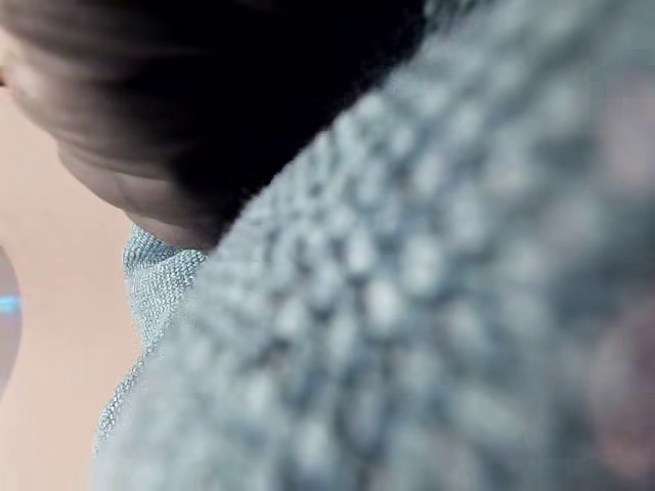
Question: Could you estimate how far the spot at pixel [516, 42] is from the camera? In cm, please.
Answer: 3.0 centimeters

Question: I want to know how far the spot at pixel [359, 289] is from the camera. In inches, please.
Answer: 0.9 inches

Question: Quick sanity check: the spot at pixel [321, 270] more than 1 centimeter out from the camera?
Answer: yes

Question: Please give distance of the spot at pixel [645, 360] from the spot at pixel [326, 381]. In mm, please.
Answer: 22 millimeters

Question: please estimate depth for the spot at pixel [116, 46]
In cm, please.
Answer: 3.1 centimeters

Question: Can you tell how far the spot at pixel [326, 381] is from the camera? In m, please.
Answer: 0.020 meters

